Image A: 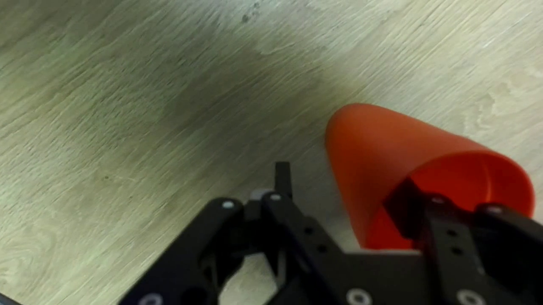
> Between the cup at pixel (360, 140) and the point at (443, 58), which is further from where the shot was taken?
the point at (443, 58)
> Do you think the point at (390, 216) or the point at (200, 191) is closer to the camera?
the point at (390, 216)
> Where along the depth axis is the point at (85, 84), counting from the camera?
8.9in
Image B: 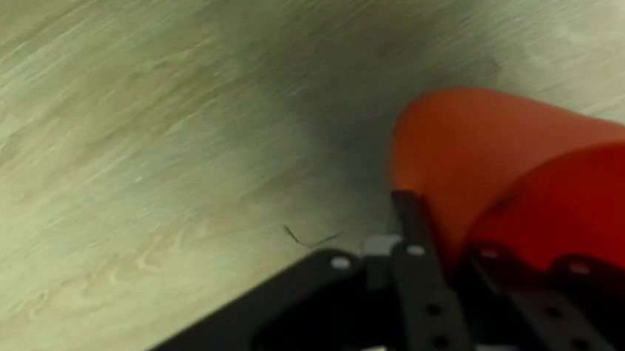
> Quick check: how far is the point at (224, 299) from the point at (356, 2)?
9.3in
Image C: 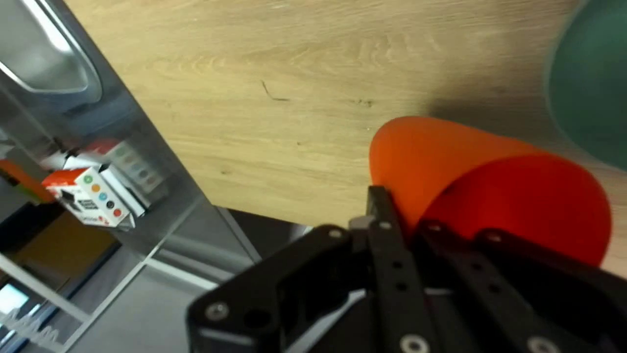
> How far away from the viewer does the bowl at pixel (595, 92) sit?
8.4in
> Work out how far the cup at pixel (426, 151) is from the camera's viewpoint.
6.2in
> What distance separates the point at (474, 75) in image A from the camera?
10.0in
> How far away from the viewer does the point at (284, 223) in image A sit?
4.0in
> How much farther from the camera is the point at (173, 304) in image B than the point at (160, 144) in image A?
6.1in
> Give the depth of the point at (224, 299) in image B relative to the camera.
15.8in
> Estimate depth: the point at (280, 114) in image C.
17.5in
